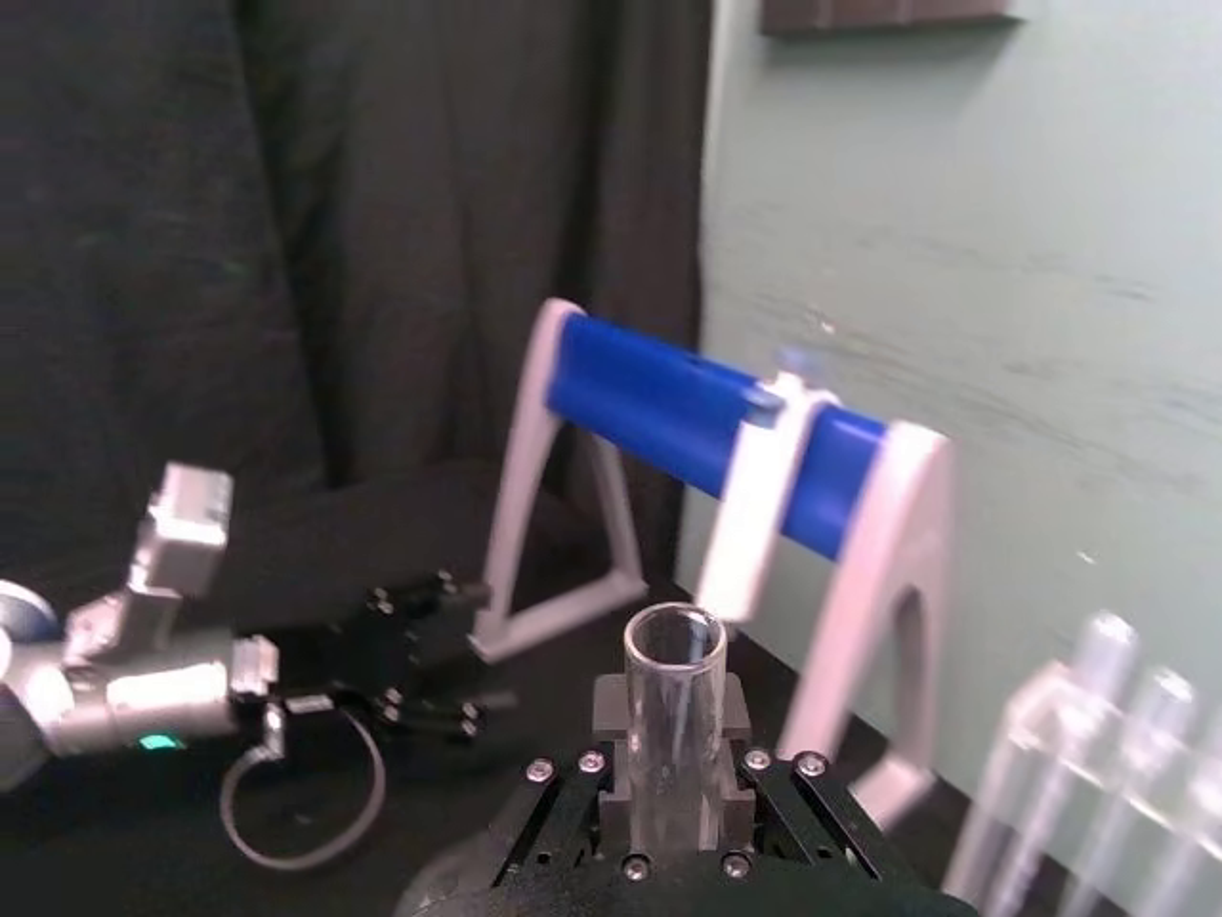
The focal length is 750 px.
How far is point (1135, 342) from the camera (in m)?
0.610
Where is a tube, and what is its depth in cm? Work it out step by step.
Position in the image: (673, 640)
Edge pixels: (629, 730), (720, 730)
Apparent span = 720 - 629 = 91 px
Actual span ~ 1.6 cm
Distance = focal length * actual span / apparent span = 750 * 1.6 / 91 = 13.2 cm
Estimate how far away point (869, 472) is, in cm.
35.1
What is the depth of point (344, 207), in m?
0.762
